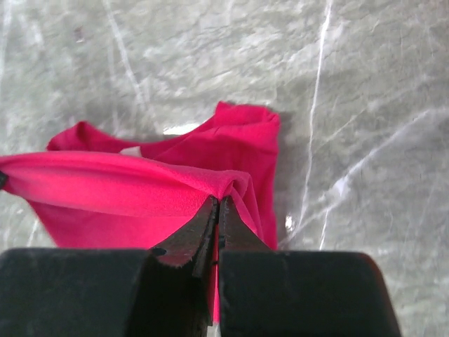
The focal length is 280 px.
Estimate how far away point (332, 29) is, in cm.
20.1
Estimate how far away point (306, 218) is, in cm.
23.6
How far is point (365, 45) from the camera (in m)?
0.196
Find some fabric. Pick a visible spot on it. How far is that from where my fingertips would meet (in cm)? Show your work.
Where the fingertips would meet: pixel (220, 201), depth ~ 14.9 cm
Fabric: pixel (102, 191), depth ~ 19.9 cm
Forward = object depth - fingertip depth = 19.9 - 14.9 = 5.0 cm
Right of the fingertips ~ -8.8 cm
Down from the fingertips ~ -0.1 cm
Distance = sqrt(forward**2 + right**2 + down**2) = sqrt(5.0**2 + (-8.8)**2 + (-0.1)**2) = 10.1 cm
